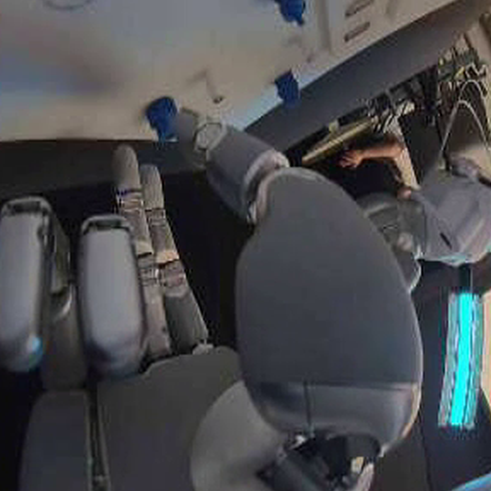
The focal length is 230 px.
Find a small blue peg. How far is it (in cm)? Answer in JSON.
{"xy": [164, 116], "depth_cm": 14.5}
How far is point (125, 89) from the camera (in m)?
0.12
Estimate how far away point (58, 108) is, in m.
0.10
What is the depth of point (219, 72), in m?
0.15
